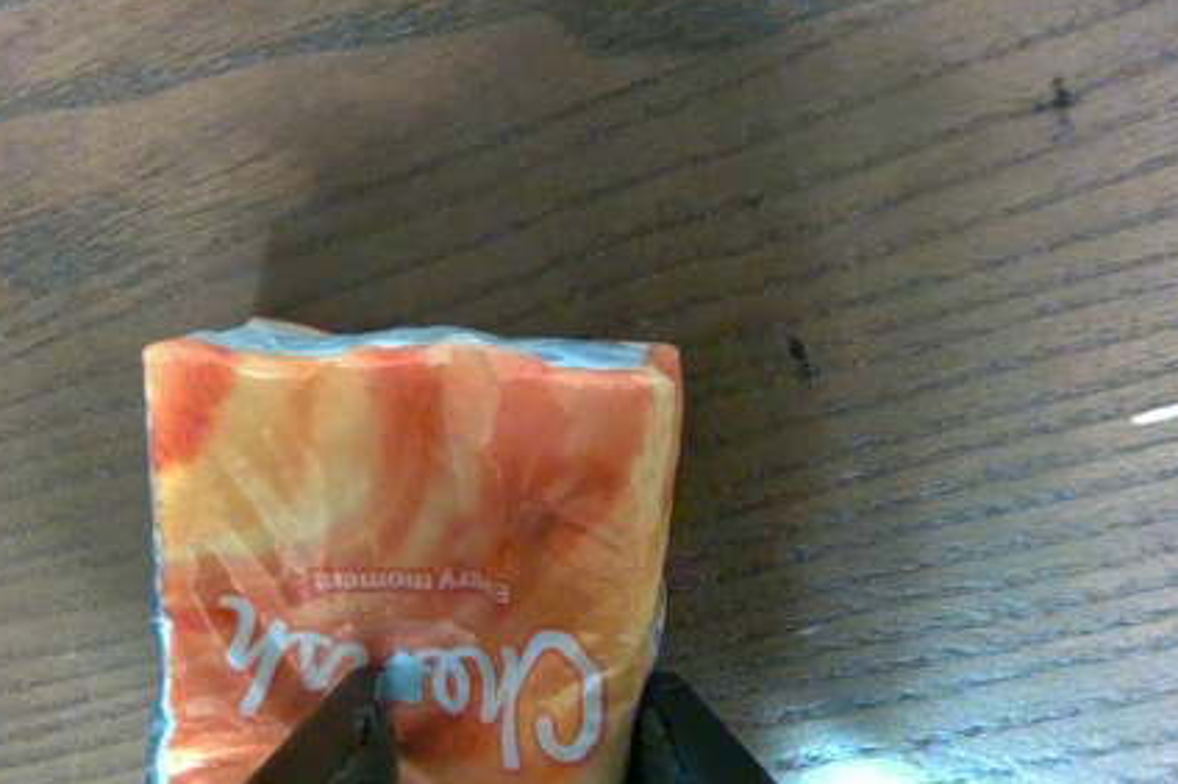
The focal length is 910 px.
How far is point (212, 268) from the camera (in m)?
0.114
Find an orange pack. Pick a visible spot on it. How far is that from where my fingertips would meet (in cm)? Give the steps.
Where the fingertips would meet: pixel (494, 720), depth ≈ 9.5 cm
Orange pack: pixel (415, 474), depth ≈ 8.6 cm
Ahead = object depth - fingertip depth = 8.6 - 9.5 = -0.9 cm
Right of the fingertips ≈ -0.7 cm
Down from the fingertips ≈ -2.7 cm
Distance = √(ahead² + right² + down²) = √((-0.9)² + (-0.7)² + (-2.7)²) = 2.9 cm
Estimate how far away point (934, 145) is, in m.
0.099
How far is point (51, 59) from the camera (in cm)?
11.6
